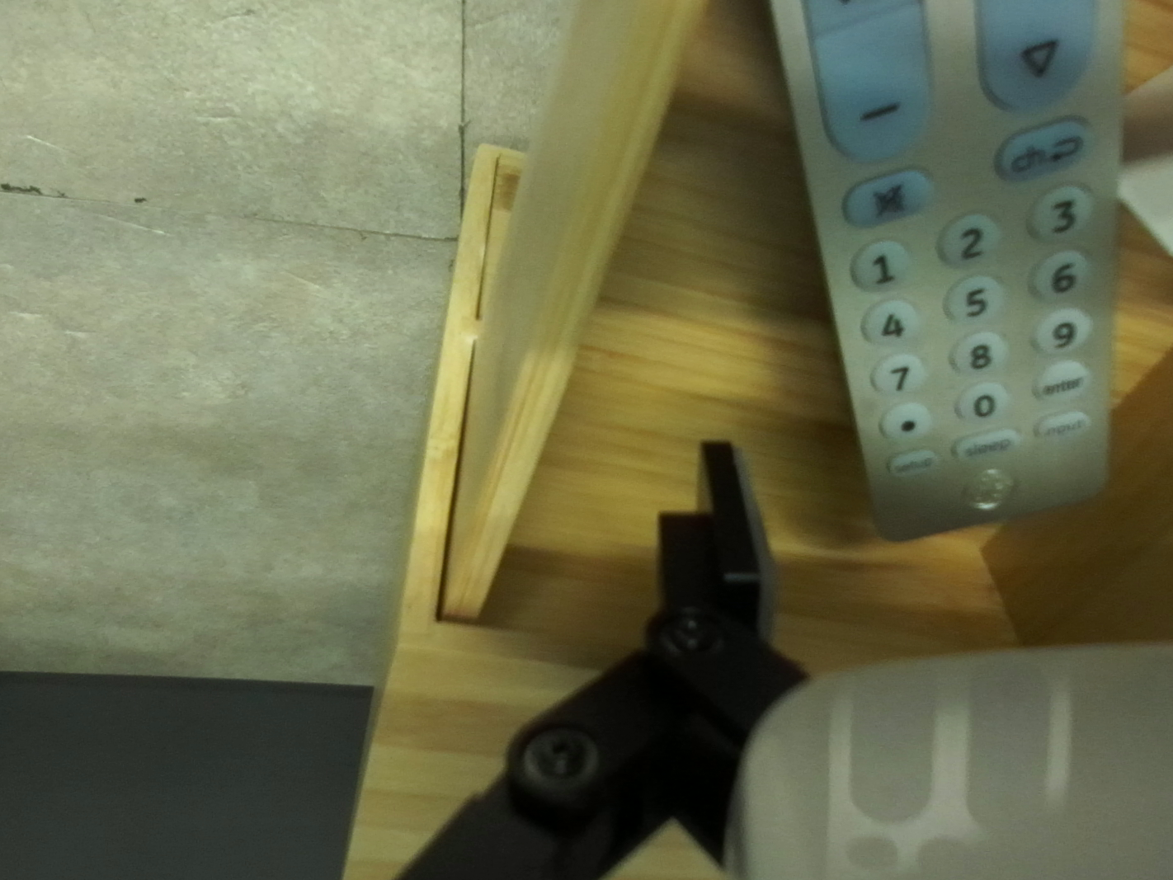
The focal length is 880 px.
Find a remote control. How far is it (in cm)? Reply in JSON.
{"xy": [955, 94], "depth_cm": 12.8}
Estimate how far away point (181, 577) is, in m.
0.412
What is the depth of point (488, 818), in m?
0.092
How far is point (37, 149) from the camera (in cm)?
25.0
